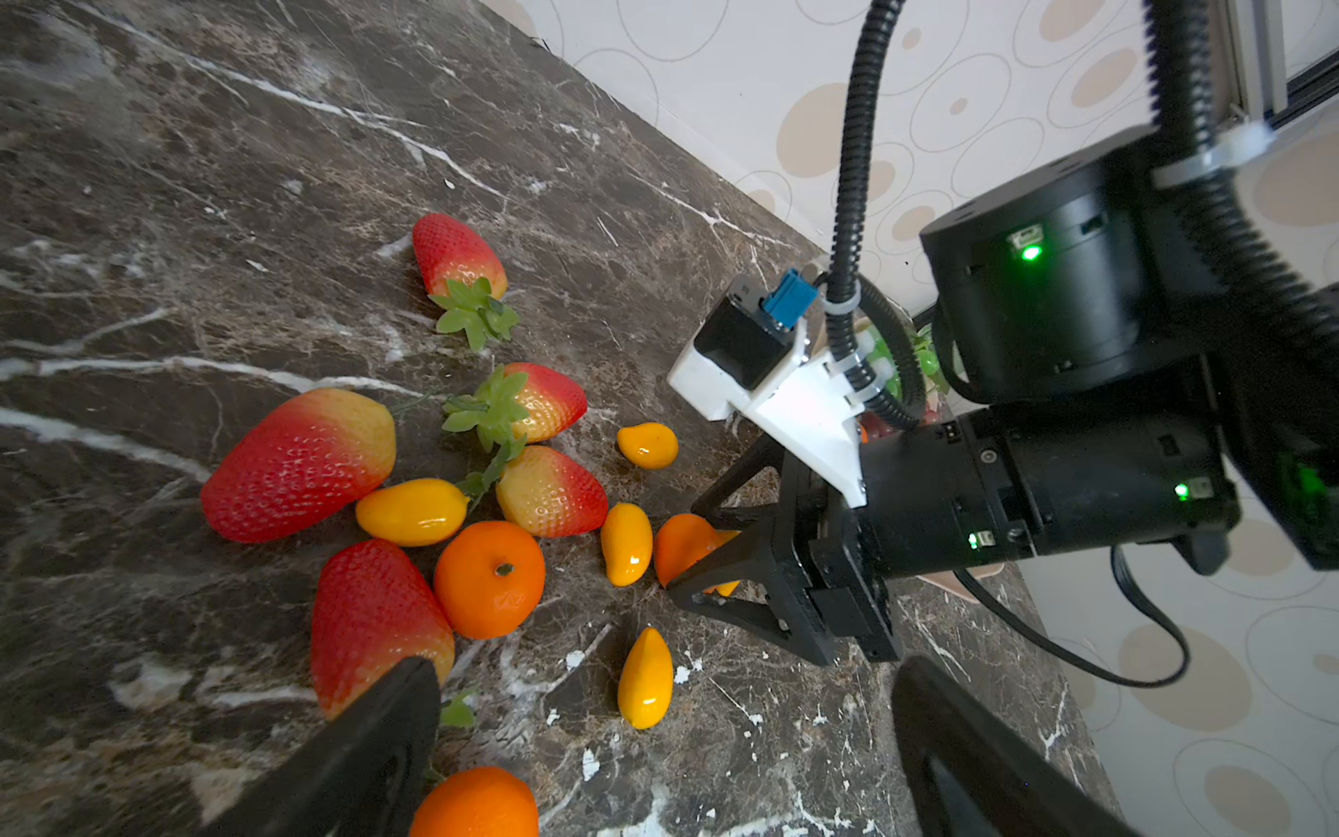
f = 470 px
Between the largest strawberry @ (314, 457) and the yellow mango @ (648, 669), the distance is 157 millimetres.
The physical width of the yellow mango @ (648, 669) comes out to 24 millimetres.
